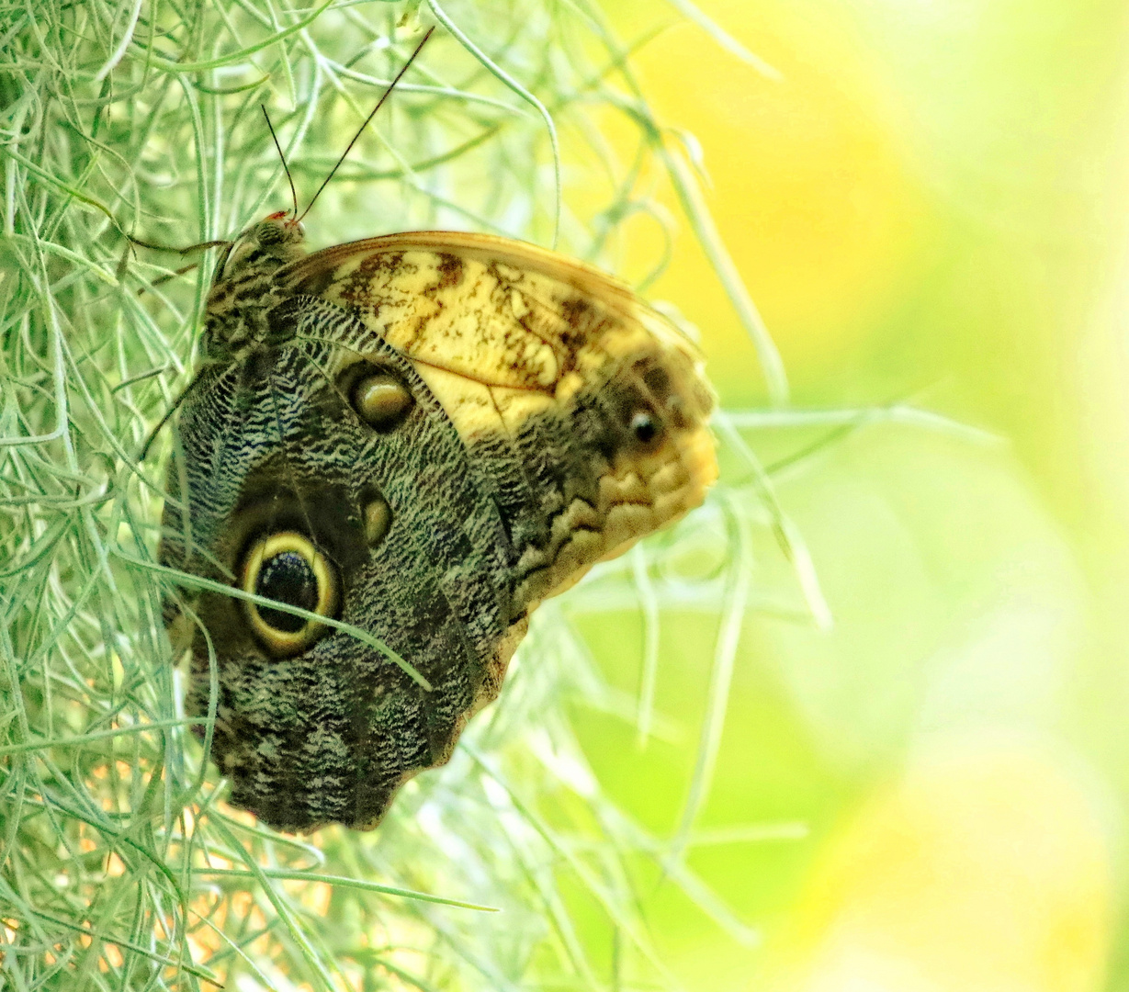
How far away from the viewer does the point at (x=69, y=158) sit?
That's 23.7 cm.
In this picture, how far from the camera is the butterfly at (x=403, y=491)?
That's 25.7 cm.
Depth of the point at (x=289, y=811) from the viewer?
Close to 25.1 cm.
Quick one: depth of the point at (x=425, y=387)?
The point at (x=425, y=387) sits about 25.7 cm away.
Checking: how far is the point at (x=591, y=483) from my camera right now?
Estimated at 25.8 cm.
